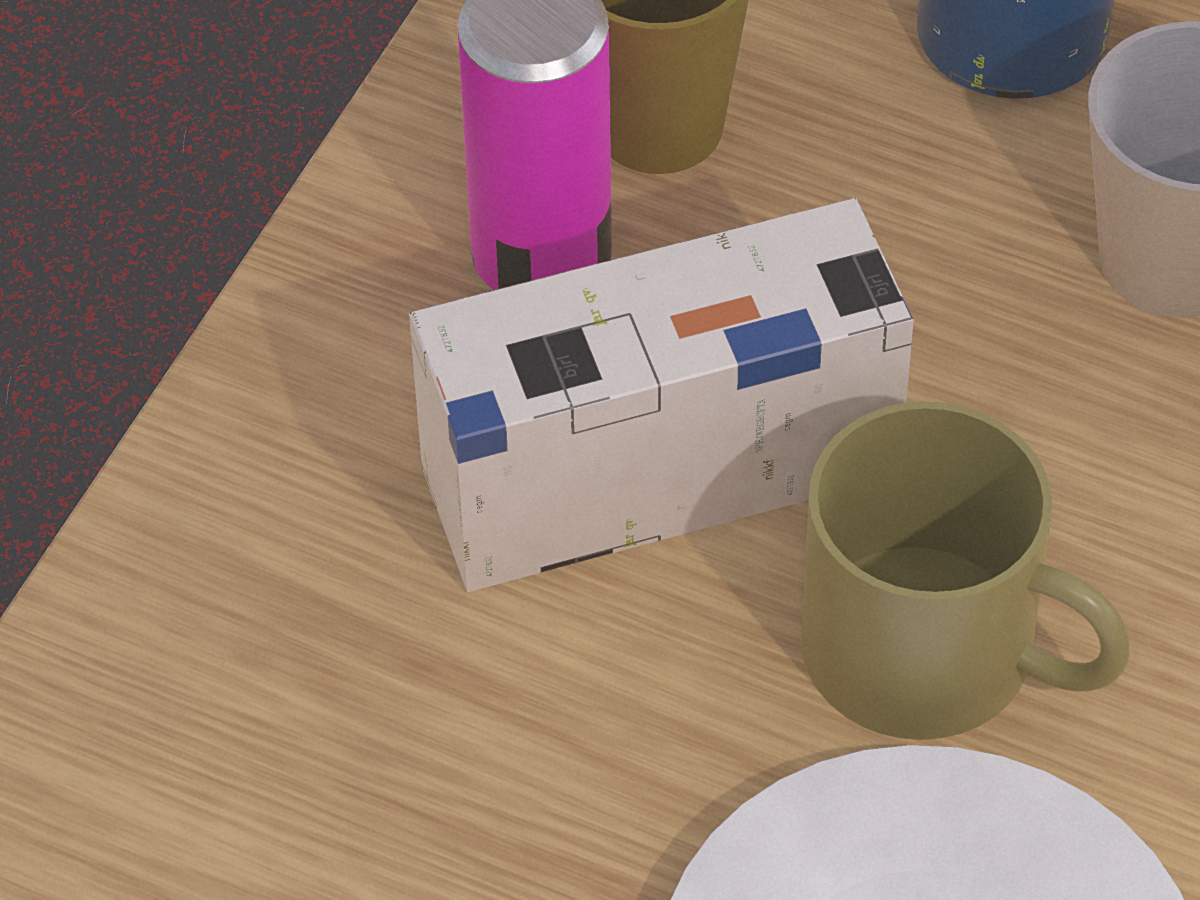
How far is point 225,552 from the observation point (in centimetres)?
138.1

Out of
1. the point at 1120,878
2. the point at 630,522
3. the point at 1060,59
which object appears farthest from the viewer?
the point at 1060,59

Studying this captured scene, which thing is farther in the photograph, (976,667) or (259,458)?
(259,458)

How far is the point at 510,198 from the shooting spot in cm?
139.3

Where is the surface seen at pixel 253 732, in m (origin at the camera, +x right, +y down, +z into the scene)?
(-0.120, 0.098, 1.336)

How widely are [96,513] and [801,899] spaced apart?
299 mm

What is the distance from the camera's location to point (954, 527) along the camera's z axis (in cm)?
135.9

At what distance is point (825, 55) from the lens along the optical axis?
59.78 inches

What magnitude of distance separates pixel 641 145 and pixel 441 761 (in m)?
0.27

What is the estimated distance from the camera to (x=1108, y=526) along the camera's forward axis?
1383mm

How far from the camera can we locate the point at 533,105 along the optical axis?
4.427 ft

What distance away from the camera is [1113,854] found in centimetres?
128.3

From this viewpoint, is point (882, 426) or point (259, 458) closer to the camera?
point (882, 426)

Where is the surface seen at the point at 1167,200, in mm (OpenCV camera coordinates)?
(202, -89, 1371)

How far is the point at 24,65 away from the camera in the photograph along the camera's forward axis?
8.834 ft

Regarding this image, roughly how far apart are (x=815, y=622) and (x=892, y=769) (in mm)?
57

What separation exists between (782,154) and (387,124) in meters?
0.15
